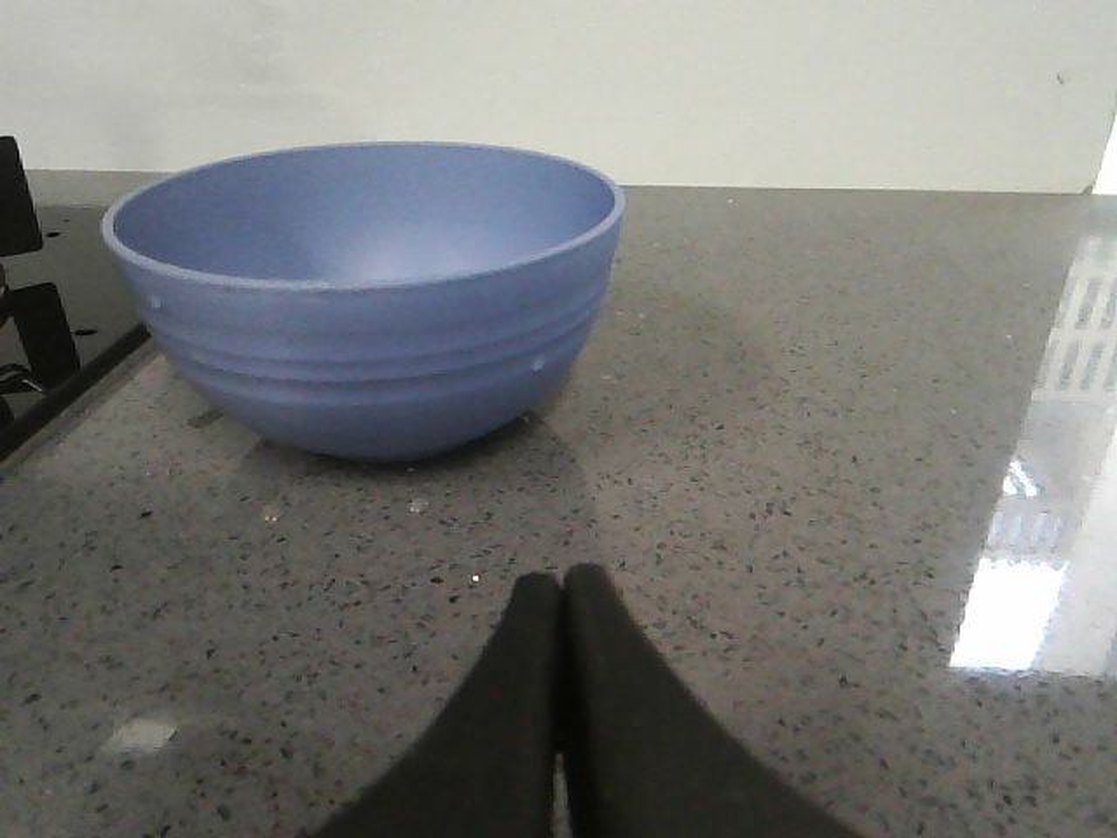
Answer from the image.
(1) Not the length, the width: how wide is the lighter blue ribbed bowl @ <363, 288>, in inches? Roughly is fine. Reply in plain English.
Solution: The real-world width of the lighter blue ribbed bowl @ <363, 288> is close to 5 in.
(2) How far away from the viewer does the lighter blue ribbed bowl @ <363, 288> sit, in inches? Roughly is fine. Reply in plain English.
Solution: The lighter blue ribbed bowl @ <363, 288> is at a depth of 8 in.
